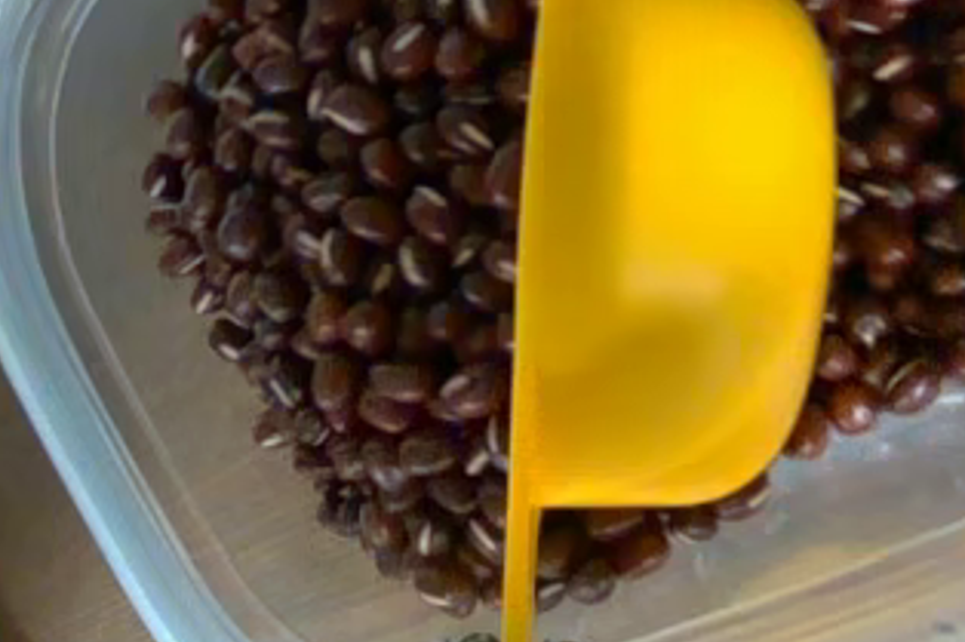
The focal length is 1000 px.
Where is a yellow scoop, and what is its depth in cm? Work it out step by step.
Location: (677, 142)
Edges: (518, 313), (818, 331)
Size in the image = √((818 − 518)² + (331 − 313)²) = 301 px
Physical size ≈ 3.1 cm
Distance = focal length × physical size ÷ size in the image = 1000 × 3.1 ÷ 301 = 10.3 cm
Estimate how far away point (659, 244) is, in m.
0.098
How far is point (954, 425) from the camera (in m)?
0.147
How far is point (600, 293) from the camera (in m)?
0.097
